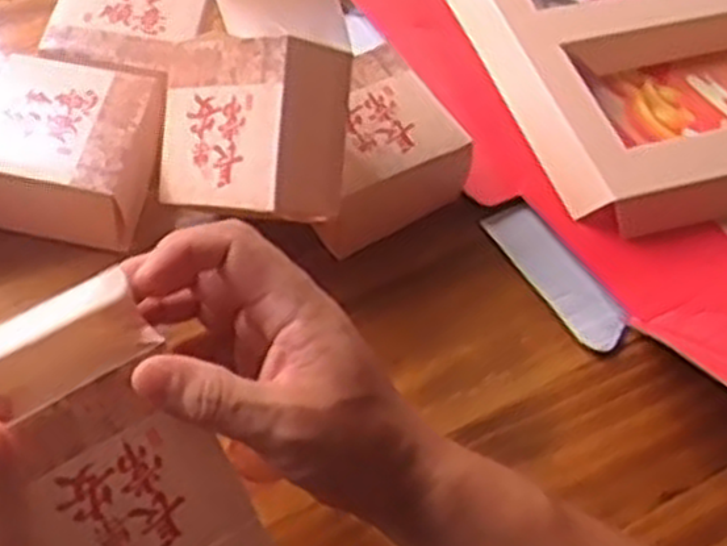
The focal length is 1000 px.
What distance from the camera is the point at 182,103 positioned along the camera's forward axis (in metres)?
0.52

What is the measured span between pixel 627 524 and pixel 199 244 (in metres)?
0.25

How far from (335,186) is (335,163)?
0.037ft

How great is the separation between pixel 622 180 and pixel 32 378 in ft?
1.13

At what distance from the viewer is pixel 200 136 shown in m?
0.51

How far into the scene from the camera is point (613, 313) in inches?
21.77

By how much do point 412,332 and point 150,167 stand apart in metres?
0.17

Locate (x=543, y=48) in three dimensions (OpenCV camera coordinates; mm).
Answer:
(109, -139, 633)

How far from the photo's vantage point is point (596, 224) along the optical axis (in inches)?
22.85

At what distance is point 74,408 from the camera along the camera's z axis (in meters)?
0.37

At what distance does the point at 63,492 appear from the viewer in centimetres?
36.6

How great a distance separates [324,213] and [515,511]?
0.593 ft

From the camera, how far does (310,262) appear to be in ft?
1.83

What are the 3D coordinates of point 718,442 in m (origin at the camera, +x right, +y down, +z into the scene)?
(0.173, 0.084, 0.517)

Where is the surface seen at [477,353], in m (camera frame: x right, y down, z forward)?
(0.058, 0.042, 0.533)

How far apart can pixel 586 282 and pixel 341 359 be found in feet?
0.73

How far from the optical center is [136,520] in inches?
14.88

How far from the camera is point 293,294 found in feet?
1.28
